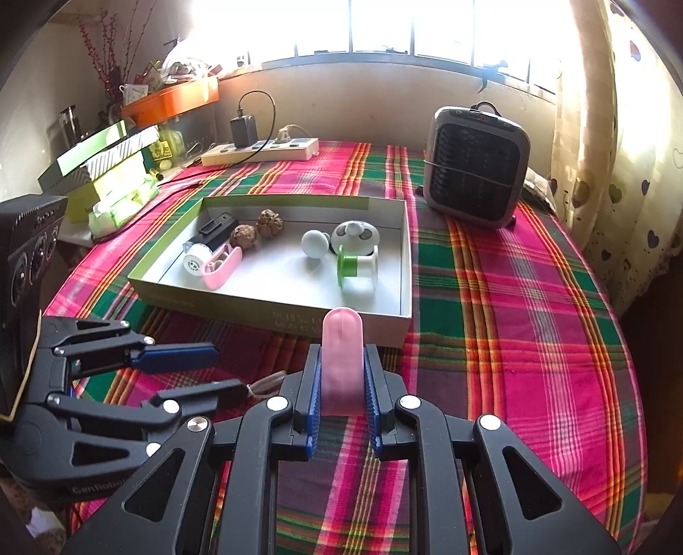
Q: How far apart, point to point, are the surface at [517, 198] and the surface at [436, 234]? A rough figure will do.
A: 11 cm
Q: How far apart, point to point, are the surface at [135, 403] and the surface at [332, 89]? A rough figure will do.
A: 67 cm
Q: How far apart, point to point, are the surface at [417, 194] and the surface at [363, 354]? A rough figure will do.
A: 29 cm
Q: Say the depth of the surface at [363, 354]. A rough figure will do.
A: 11 cm
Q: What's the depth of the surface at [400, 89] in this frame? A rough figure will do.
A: 45 cm
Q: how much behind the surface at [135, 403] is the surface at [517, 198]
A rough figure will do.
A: 9 cm
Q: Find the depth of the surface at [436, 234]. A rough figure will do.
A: 27 cm
